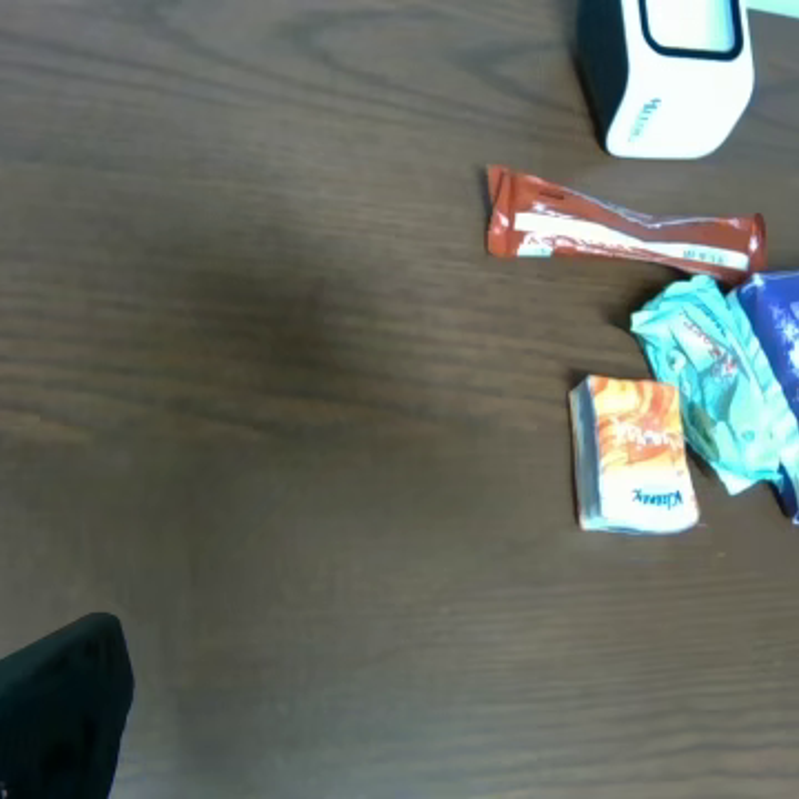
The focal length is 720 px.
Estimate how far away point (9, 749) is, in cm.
7.2
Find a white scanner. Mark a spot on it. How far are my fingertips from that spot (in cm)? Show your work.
Where the fingertips would meet: at (465, 656), depth ≈ 9.5 cm
White scanner: at (666, 47), depth ≈ 40.5 cm
Forward = object depth - fingertip depth = 40.5 - 9.5 = 31.0 cm
Right of the fingertips ≈ 11.1 cm
Down from the fingertips ≈ -23.3 cm
Distance = sqrt(forward^2 + right^2 + down^2) = sqrt(31.0^2 + 11.1^2 + (-23.3)^2) = 40.3 cm
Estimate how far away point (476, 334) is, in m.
0.377
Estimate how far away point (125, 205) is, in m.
0.348
